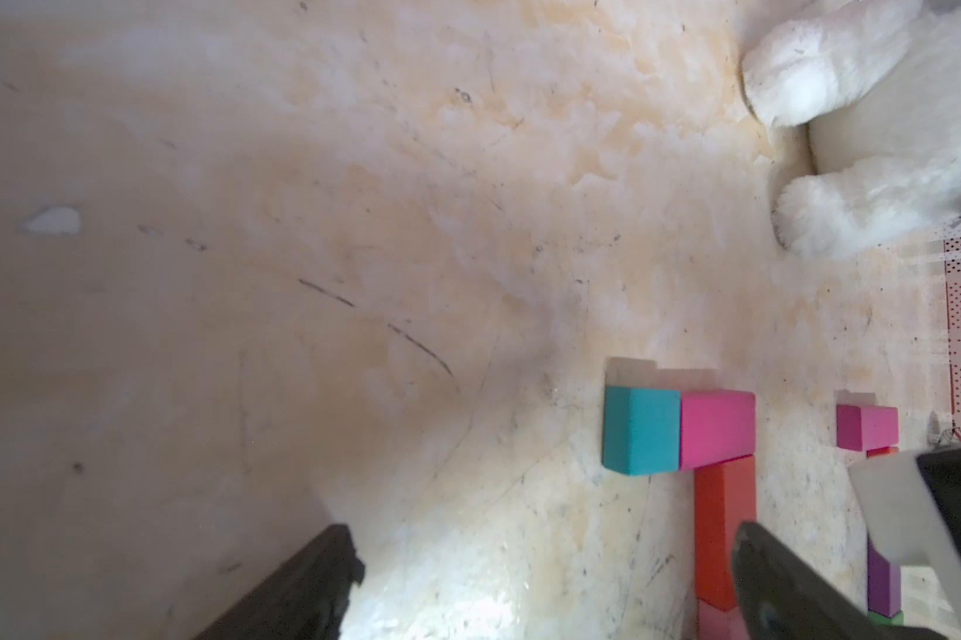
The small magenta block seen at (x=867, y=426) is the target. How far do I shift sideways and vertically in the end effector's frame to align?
It's 0.238 m to the right and 0.105 m down in the gripper's frame.
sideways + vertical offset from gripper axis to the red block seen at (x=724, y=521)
The sideways and vertical offset from the gripper's axis to the red block seen at (x=724, y=521) is 0.083 m to the right and 0.067 m down.
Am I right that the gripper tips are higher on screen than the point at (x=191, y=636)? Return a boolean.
True.
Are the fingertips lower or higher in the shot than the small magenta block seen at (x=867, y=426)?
The fingertips are lower in the shot.
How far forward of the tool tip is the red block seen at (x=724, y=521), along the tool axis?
0.057 m in the pointing direction.
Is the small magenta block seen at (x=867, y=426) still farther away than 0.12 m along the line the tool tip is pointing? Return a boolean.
true
